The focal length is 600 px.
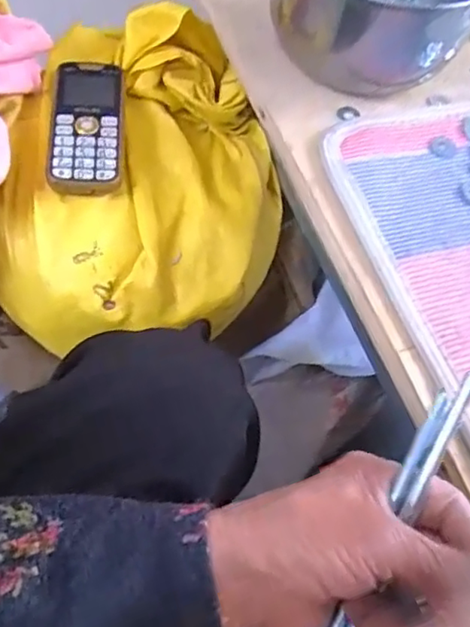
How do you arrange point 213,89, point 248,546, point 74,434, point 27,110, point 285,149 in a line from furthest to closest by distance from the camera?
1. point 213,89
2. point 27,110
3. point 285,149
4. point 74,434
5. point 248,546

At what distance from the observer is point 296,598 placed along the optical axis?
0.265 m

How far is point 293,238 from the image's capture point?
576mm

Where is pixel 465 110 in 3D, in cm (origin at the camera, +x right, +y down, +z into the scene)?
(18.1, -16.0, 47.9)

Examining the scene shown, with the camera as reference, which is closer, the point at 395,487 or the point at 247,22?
the point at 395,487

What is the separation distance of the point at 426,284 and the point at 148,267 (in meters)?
0.199

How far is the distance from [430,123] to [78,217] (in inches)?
11.04

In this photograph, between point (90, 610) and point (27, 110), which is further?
point (27, 110)

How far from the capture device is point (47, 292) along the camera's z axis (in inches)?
18.06

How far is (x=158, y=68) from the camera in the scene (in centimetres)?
51.7

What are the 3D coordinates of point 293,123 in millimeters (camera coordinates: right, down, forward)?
(44, -144, 454)

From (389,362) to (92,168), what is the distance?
0.261 meters

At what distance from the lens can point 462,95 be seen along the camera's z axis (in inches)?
19.41

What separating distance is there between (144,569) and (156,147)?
0.343 m

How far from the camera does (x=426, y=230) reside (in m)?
0.406

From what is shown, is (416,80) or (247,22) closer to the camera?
(416,80)

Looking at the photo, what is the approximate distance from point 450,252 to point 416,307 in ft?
0.171

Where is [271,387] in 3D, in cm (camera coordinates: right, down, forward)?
(3.7, 7.4, 62.3)

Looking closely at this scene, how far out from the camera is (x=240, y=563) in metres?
0.266

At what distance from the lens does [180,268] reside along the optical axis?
47.2cm

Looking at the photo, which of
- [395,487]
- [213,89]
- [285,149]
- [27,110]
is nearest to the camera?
[395,487]

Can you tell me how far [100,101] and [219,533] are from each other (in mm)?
353

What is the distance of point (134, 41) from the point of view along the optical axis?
0.522 metres
